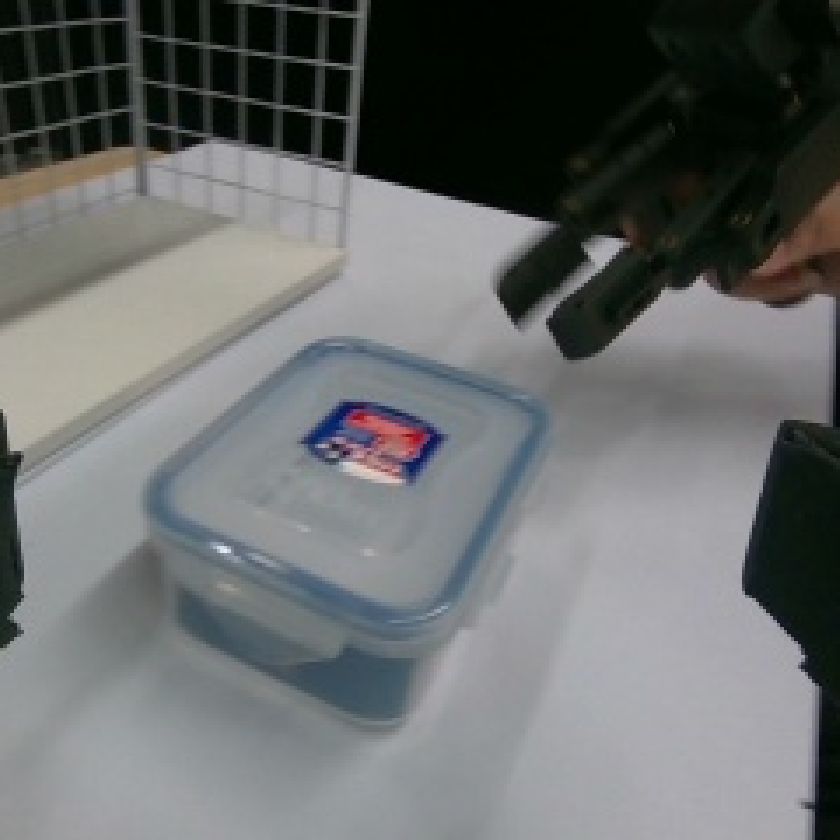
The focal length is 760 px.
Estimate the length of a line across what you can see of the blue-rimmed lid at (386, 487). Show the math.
True size ≈ 9.1 cm
Opposite edges: (226, 416), (498, 537)
Size in the image = √((498 - 226)² + (537 - 416)²) = 298 px
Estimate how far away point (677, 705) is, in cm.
22.2
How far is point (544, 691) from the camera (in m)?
0.223
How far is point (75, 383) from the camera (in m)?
0.319
